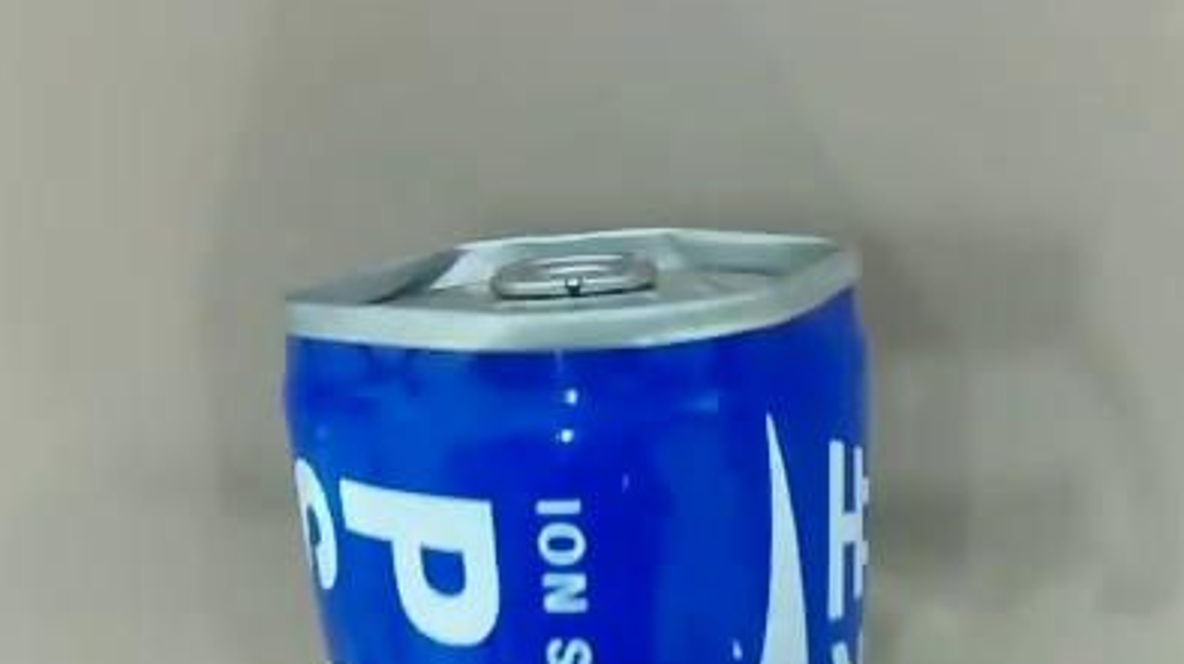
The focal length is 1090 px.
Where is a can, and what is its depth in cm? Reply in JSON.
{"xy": [584, 449], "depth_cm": 7.4}
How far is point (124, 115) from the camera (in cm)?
14.9
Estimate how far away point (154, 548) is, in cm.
16.7
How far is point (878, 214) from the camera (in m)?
0.139
